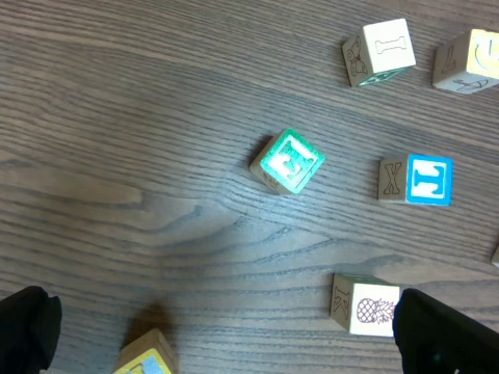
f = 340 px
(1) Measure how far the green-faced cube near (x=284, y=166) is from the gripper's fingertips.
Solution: 123 millimeters
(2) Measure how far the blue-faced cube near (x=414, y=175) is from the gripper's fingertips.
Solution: 174 millimeters
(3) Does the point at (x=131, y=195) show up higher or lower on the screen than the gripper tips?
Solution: higher
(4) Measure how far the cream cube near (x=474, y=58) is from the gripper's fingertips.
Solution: 238 millimeters
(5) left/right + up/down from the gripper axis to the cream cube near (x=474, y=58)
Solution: right: 168 millimeters and up: 52 millimeters
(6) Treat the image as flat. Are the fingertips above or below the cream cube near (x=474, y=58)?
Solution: below
